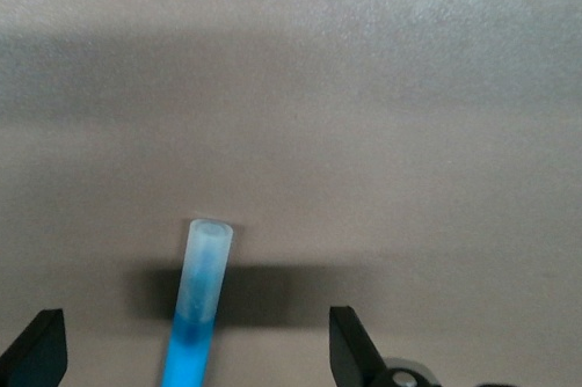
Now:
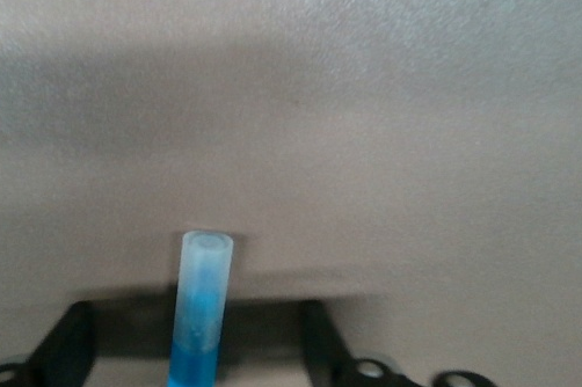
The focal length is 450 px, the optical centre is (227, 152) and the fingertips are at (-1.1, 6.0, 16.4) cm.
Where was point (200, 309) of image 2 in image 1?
[201, 285]
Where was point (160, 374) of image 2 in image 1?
[163, 331]
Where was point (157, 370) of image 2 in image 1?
[160, 328]
